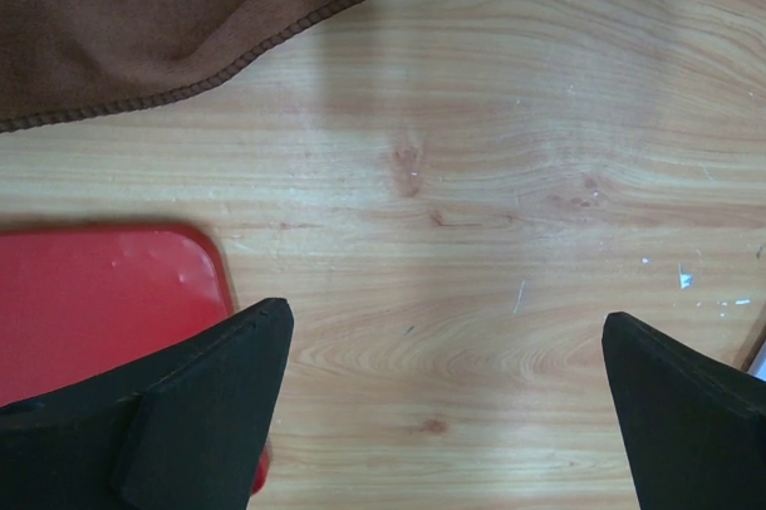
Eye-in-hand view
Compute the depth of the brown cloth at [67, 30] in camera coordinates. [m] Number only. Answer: 0.218
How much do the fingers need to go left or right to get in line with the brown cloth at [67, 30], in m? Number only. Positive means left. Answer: +0.156
